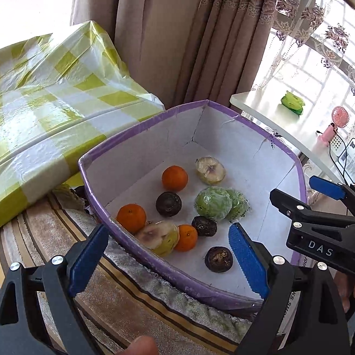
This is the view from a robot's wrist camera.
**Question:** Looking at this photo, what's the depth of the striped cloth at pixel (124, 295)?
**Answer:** 9.1 cm

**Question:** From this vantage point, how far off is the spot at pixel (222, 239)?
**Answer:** 25.4 cm

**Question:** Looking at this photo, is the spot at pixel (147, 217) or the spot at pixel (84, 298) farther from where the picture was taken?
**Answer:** the spot at pixel (147, 217)

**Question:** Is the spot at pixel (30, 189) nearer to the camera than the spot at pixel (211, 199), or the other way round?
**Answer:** the spot at pixel (30, 189)

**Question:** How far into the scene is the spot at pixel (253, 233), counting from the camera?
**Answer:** 27.3 cm

